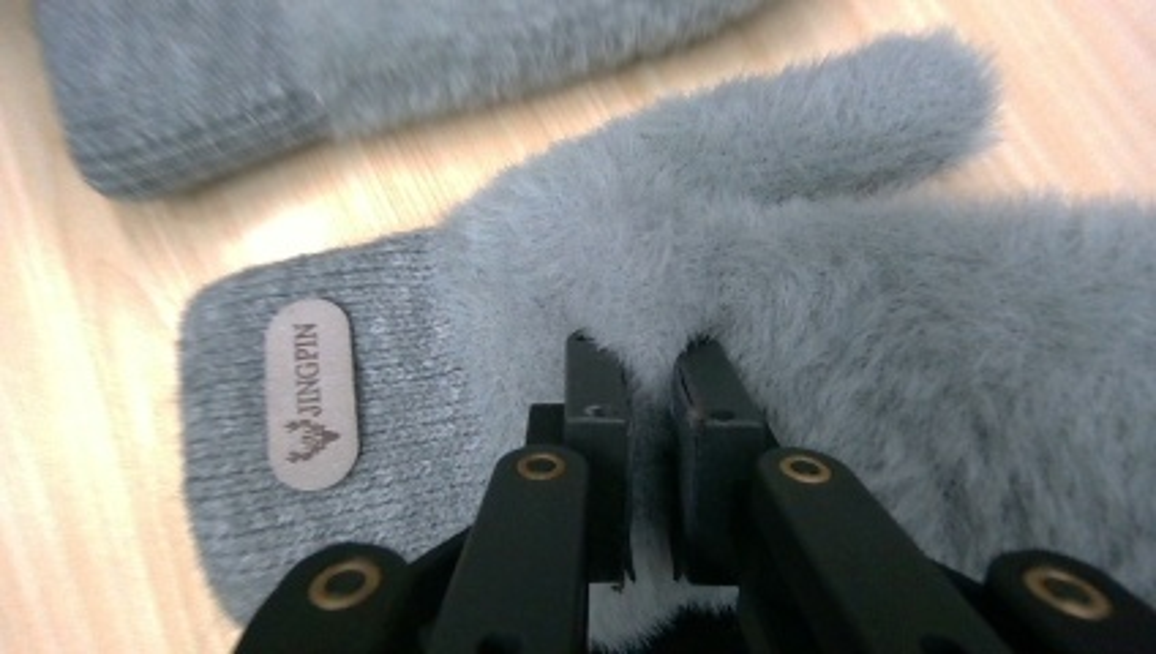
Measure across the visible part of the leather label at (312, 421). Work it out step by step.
Real size ≈ 3.4 cm
Edges: (312, 298), (312, 489)
Size in pixels = 489 − 298 = 191 px
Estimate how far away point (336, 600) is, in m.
0.049
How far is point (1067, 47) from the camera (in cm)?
16.8
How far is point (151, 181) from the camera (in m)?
0.148
